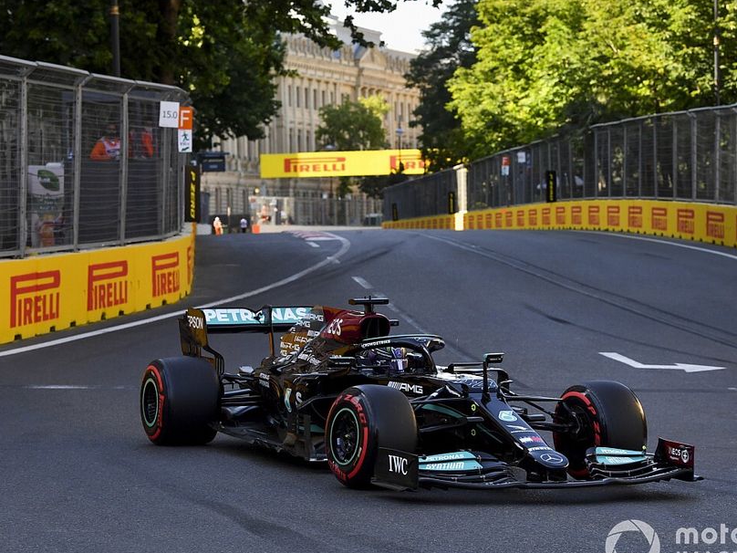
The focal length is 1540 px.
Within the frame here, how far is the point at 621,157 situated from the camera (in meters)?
43.8

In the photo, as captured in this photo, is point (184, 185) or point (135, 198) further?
point (184, 185)

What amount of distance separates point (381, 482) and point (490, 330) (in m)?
10.4

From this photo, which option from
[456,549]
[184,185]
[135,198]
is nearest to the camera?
[456,549]

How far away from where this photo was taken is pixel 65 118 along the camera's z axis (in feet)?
61.4

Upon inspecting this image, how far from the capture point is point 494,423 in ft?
26.2

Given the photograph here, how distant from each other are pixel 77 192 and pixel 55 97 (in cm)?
134

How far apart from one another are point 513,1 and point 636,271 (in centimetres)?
4893

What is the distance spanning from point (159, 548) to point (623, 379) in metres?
7.86

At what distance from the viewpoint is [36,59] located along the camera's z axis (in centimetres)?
3006

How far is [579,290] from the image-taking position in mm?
22990

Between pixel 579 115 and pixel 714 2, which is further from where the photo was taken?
pixel 579 115

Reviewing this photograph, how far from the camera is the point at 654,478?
25.3ft

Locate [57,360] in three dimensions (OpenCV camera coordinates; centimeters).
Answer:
(-304, 83, 1515)

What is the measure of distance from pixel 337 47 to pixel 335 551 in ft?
93.6

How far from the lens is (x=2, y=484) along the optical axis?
8242 mm

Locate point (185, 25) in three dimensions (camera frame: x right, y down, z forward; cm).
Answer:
(-423, -581, 3575)

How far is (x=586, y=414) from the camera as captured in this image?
843 cm

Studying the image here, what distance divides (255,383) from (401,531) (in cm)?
318

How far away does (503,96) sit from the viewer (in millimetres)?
72515

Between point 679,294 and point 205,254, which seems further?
point 205,254

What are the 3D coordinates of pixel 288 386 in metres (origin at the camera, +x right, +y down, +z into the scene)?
(-0.48, 0.66, 9.29)

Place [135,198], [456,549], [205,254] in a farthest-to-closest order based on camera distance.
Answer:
[205,254] → [135,198] → [456,549]
